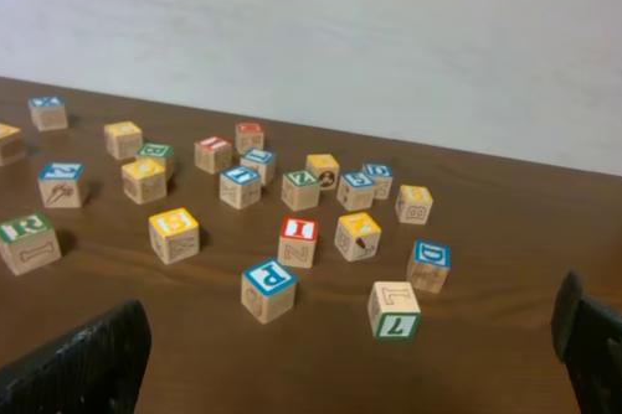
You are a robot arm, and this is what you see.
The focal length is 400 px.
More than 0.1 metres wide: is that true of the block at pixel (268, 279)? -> no
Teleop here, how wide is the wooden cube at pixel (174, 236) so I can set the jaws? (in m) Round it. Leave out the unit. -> 0.04
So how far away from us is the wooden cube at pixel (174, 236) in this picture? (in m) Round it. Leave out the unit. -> 0.32
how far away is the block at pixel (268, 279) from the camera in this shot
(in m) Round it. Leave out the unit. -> 0.29
